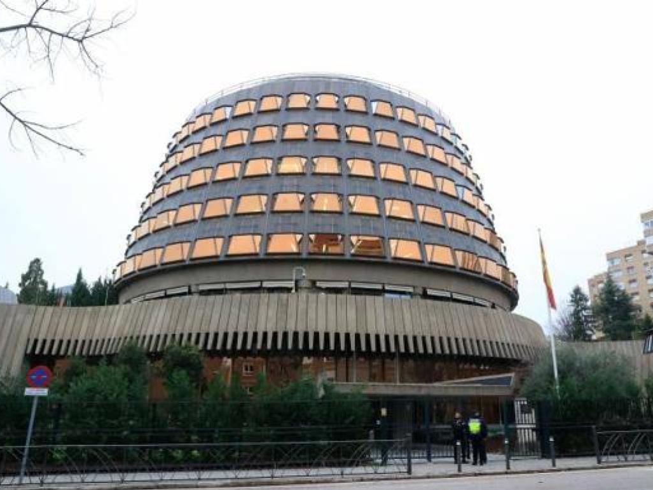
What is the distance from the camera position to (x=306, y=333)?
3492 centimetres

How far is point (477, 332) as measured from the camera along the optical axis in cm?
3734

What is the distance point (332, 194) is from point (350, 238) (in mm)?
4060

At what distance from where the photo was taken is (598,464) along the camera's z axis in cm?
1804

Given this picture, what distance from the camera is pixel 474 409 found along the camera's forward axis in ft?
100

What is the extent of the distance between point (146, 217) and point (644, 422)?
4110 centimetres

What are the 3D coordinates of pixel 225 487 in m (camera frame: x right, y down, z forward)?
(-2.64, 6.34, 14.74)

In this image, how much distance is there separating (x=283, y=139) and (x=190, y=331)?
18.8m

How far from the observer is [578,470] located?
56.6 ft

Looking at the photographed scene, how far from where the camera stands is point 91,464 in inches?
723

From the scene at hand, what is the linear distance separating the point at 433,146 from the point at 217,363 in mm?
27254

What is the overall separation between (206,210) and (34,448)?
27.0 meters

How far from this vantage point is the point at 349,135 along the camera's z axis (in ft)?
153

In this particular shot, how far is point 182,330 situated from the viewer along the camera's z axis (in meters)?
35.2

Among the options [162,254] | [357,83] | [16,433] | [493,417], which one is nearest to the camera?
[16,433]

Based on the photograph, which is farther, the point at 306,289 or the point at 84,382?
the point at 306,289

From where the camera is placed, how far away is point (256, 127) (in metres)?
48.1

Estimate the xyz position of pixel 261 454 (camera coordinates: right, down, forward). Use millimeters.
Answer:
(-2147, 6931, 18691)

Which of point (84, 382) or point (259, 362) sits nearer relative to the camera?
point (84, 382)

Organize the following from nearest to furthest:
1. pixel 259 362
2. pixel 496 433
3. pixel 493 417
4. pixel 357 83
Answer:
pixel 496 433, pixel 493 417, pixel 259 362, pixel 357 83

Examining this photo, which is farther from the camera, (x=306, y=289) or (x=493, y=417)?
(x=306, y=289)

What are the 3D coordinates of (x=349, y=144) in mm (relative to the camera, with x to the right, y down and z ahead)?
(1899, -8316, 46214)

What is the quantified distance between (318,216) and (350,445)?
77.8ft
